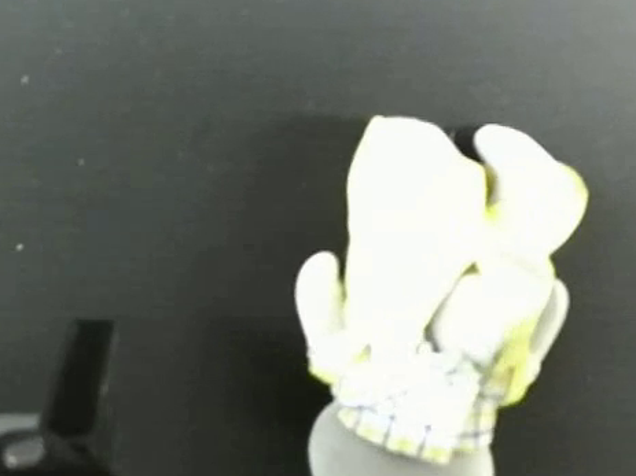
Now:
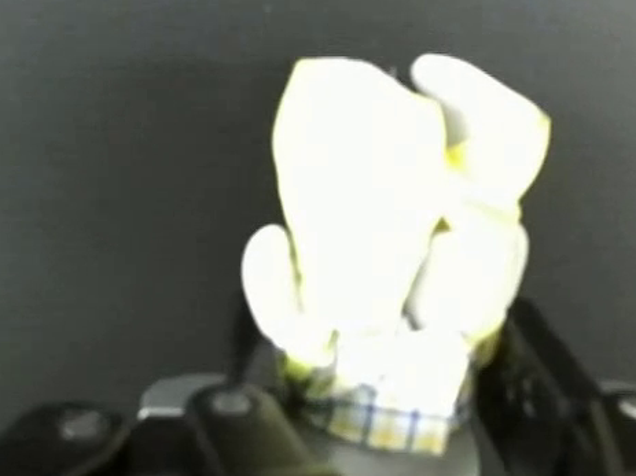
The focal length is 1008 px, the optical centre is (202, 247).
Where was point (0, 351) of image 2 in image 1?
out of view
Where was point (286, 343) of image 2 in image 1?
moved
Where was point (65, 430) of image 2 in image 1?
on the gripper
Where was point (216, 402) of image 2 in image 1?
on the gripper
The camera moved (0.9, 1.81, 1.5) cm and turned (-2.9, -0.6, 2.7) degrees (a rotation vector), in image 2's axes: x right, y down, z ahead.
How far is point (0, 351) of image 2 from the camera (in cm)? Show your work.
Match in image 1: out of view, so can't triangulate
Estimated depth ≈ 19.7 cm
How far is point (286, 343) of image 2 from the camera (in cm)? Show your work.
Match in image 1: it moved, so can't triangulate
Estimated depth ≈ 15.2 cm
